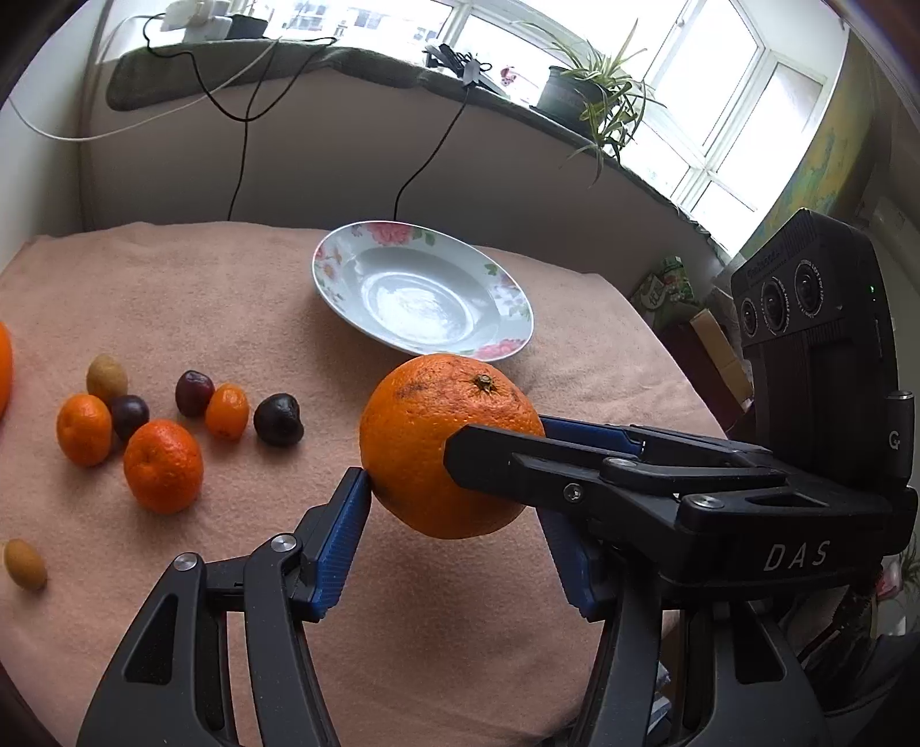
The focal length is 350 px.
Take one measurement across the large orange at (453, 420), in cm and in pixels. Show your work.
True size ≈ 6.5 cm
Edge pixels: (422, 533), (471, 359)
Size in pixels = √((471 − 422)² + (533 − 359)²) = 181 px
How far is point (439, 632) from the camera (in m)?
0.132
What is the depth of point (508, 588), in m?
0.158
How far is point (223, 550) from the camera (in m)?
0.119
